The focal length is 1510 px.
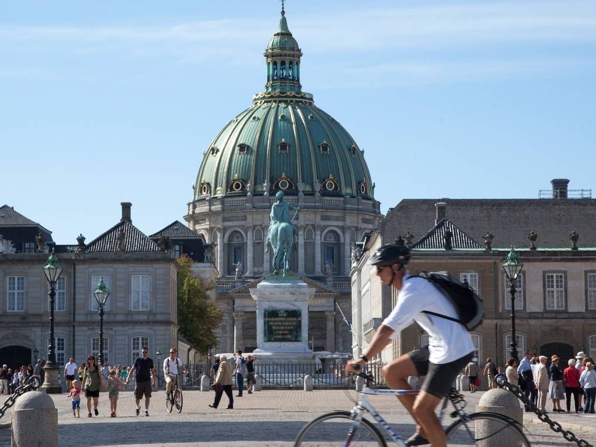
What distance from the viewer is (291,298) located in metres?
64.8

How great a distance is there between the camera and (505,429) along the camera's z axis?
1130cm

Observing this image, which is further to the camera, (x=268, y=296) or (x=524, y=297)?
(x=524, y=297)

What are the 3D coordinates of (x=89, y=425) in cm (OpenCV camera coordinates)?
(-397, 384, 2859)

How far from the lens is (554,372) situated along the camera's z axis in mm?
39454

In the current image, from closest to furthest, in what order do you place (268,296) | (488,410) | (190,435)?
(488,410) → (190,435) → (268,296)

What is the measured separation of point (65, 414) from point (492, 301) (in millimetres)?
43861

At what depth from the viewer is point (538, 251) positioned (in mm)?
77843

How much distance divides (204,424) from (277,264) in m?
42.9

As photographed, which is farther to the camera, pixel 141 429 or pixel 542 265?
pixel 542 265

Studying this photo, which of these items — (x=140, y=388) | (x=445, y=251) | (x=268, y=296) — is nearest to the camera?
(x=140, y=388)

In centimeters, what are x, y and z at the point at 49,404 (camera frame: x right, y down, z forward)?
(-277, 203, 1679)

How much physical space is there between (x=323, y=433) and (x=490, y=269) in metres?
65.6

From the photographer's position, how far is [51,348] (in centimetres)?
4513

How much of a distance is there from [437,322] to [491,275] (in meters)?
65.8

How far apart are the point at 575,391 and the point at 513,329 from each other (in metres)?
5.31

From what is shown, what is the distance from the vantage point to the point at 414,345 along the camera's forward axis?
7375cm

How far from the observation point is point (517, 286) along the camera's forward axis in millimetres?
77701

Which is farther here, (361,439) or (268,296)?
(268,296)

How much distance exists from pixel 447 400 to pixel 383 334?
2.74 feet

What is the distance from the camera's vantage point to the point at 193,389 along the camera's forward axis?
61817mm

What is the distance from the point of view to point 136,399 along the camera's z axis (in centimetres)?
3227

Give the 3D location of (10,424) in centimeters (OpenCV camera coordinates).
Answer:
(-541, 378, 2821)
